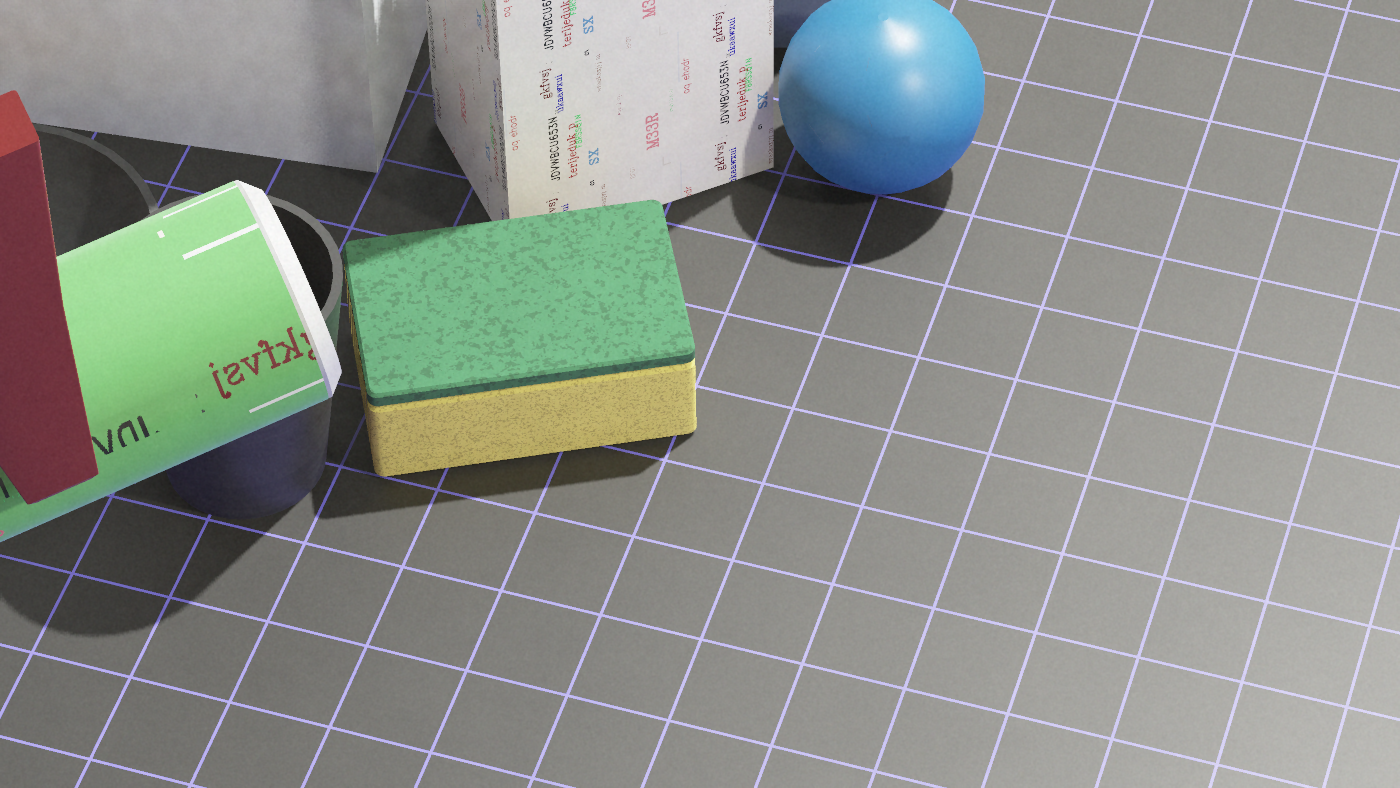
the ball at pixel column 881, row 93 observed depth - 1.54 meters.
estimated depth of the sponge at pixel column 520, row 337 - 1.49 meters.
the spot at column 561, row 341 depth value - 1.49 meters.
direct distance the sponge at pixel column 520, row 337–the spot at column 468, row 54 - 0.10 meters.
direct distance the spot at column 1380, row 63–the spot at column 632, row 233 - 0.28 meters.
range to the spot at column 468, row 54 - 1.54 meters.
